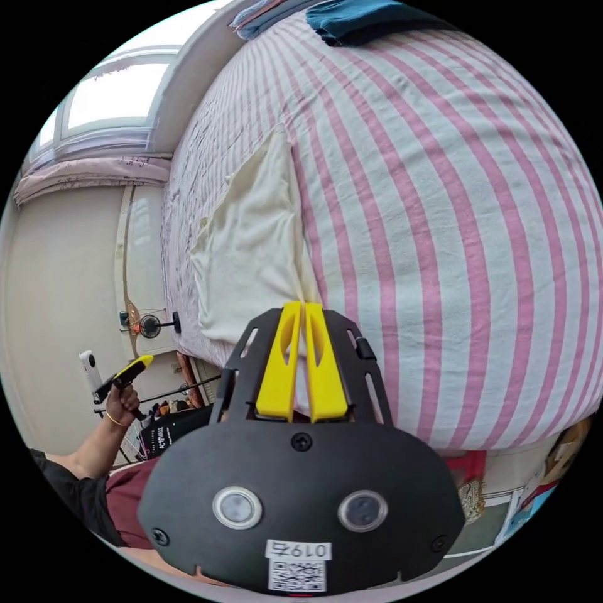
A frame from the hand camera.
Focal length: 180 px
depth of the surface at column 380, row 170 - 4 inches
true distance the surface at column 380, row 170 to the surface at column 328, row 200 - 2 inches
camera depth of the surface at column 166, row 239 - 44 inches
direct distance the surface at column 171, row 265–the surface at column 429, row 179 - 55 inches
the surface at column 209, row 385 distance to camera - 51 inches
